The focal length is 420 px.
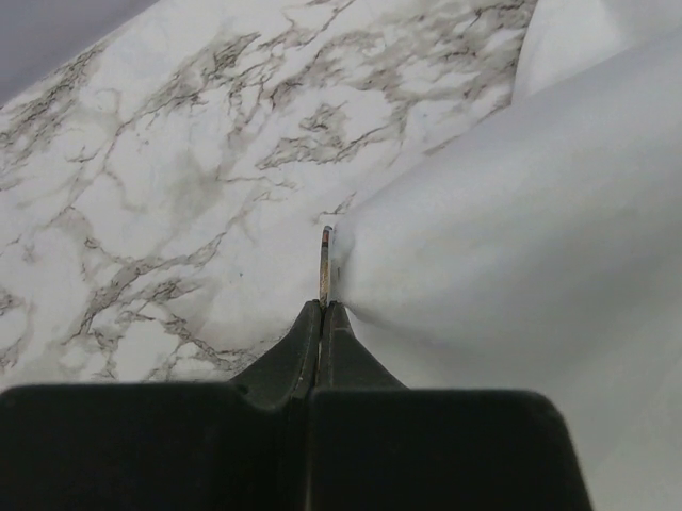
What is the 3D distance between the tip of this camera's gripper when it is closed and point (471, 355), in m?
0.082

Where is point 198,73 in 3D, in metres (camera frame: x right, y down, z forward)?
(-0.109, -0.141, 0.313)

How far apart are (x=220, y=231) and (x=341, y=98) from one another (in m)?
0.125

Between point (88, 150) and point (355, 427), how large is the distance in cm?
37.6

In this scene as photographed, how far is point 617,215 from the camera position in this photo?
0.174m

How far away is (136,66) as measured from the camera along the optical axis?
0.328 metres

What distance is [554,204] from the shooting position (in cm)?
16.9

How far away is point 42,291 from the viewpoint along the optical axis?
1.077ft

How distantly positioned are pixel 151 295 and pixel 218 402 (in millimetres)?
298

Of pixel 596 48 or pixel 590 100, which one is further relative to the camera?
pixel 596 48

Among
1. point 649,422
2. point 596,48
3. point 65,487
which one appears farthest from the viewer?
point 596,48

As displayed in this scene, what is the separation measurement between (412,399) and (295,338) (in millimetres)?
77

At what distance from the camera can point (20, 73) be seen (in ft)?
1.142

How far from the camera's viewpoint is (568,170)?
16.8 cm

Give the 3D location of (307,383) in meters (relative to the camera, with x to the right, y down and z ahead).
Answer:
(-0.007, 0.024, 0.080)

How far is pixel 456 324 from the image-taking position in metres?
0.173

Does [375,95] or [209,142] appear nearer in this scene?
[375,95]

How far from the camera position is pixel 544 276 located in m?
0.180

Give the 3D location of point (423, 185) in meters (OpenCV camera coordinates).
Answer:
(0.032, -0.030, 0.167)

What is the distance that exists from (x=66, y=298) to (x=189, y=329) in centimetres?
11.2

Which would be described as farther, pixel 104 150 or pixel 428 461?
pixel 104 150

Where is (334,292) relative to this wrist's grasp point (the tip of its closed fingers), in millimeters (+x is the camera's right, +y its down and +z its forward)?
(3, -7, 2)

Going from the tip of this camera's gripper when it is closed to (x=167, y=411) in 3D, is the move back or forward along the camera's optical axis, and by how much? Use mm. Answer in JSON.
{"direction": "back", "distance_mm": 116}

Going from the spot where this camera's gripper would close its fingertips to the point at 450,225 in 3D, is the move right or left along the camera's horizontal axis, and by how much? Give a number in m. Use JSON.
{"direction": "right", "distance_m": 0.048}

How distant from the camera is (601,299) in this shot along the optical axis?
0.196 metres

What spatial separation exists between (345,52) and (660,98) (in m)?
0.189

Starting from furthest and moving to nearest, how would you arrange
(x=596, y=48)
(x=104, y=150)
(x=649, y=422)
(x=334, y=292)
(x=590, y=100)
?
(x=104, y=150), (x=596, y=48), (x=649, y=422), (x=590, y=100), (x=334, y=292)
